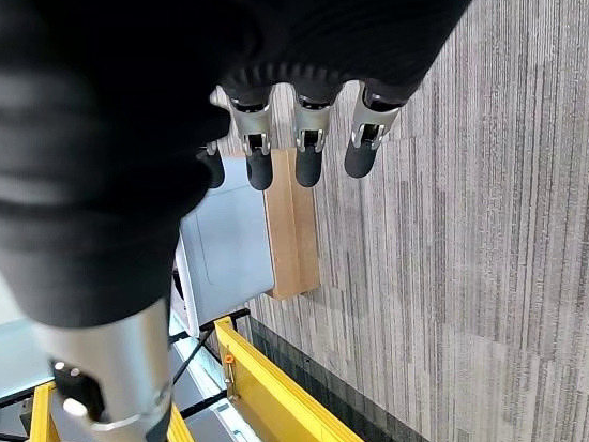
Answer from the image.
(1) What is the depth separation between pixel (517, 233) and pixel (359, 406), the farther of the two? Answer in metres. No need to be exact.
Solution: About 0.47 meters.
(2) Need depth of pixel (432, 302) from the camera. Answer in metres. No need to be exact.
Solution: About 0.75 meters.
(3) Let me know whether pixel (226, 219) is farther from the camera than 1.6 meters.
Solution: No.
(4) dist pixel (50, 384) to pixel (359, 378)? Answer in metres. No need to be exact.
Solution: About 1.07 meters.
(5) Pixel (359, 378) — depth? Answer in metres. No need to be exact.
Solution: About 1.03 meters.
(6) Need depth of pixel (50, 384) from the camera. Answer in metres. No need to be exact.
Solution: About 1.17 meters.
